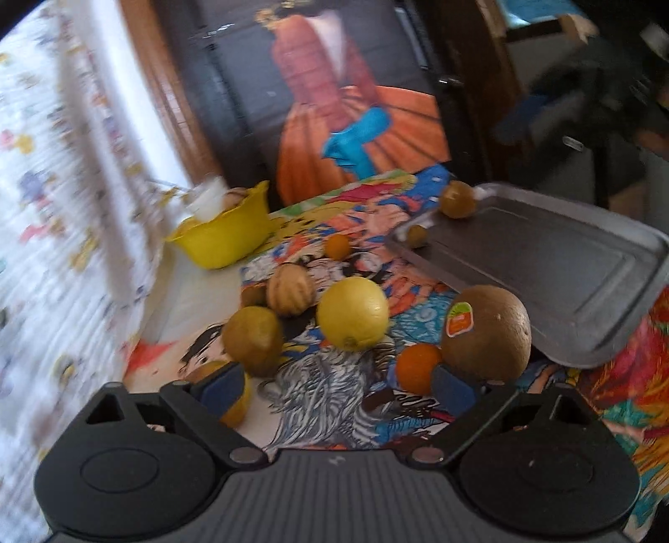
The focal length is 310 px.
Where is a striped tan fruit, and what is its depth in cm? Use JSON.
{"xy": [291, 289], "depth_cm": 30.1}
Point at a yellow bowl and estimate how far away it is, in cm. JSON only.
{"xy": [214, 244], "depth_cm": 48.9}
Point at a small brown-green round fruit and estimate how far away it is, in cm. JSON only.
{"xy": [254, 332], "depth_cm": 24.0}
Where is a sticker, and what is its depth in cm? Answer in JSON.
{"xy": [460, 315], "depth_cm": 16.3}
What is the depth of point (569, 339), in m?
0.165
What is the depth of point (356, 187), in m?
0.672
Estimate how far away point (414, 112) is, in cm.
87.6
